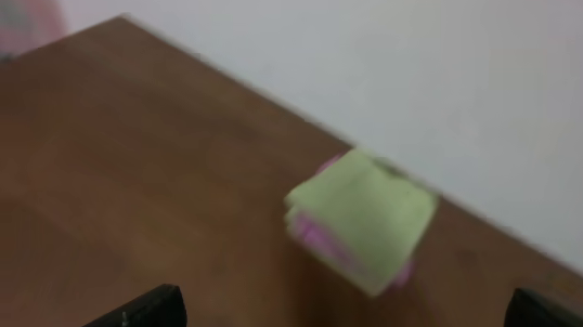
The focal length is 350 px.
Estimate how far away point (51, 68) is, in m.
0.511
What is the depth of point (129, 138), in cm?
48.3
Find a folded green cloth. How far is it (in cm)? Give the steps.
Pixel: (359, 219)
Edge pixels: (310, 178), (413, 251)
Apparent span = sqrt((413 - 310)^2 + (251 - 178)^2) = 126 px
Real span ≈ 16.1 cm
Depth = focal length * real span / apparent span = 350 * 16.1 / 126 = 44.7 cm
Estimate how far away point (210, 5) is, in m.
0.573
